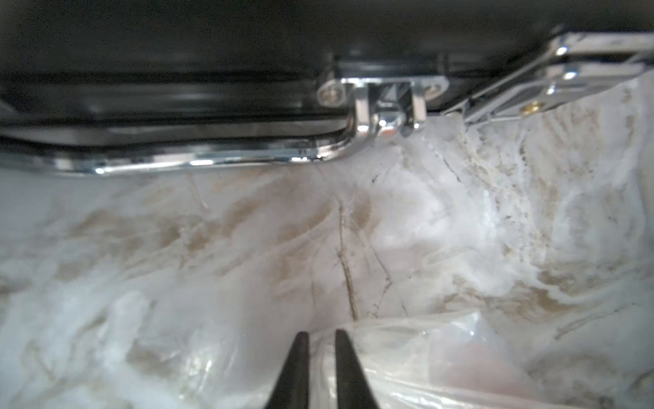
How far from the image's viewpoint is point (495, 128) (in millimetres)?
108

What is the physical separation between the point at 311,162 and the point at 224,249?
4.8 cm

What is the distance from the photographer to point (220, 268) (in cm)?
9.2

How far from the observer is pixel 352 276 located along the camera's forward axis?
0.10 metres

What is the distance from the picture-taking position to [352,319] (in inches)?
3.97

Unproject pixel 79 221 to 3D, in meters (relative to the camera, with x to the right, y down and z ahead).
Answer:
(-0.089, 0.003, 0.084)

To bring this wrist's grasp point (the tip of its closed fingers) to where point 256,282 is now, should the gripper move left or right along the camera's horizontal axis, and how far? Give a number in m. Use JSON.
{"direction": "left", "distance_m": 0.027}

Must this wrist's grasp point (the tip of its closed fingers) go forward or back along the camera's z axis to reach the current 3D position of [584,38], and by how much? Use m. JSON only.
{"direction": "back", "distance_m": 0.045}

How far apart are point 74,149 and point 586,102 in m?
0.22

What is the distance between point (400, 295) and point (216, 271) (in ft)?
0.26

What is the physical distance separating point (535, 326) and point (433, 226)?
0.08 m

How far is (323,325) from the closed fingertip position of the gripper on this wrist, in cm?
0.6

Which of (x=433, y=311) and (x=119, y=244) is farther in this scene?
(x=433, y=311)

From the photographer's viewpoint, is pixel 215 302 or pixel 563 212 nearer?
pixel 215 302

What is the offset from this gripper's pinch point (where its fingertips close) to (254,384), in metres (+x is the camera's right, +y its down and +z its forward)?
(-0.029, 0.017, 0.000)

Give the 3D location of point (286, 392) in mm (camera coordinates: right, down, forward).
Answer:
(-10, 47, 64)

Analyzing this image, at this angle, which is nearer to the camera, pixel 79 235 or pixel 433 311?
pixel 79 235

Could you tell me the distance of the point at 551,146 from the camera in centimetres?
11.3

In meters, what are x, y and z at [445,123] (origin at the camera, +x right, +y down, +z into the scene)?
(0.056, -0.038, 0.104)

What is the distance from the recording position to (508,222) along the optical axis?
0.11 m

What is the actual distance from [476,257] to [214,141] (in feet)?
0.41

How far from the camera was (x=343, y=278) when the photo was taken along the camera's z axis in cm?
10.0

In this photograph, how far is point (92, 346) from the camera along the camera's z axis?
8.6cm

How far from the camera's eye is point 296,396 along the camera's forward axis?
2.46 inches

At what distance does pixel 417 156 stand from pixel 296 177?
0.180 feet
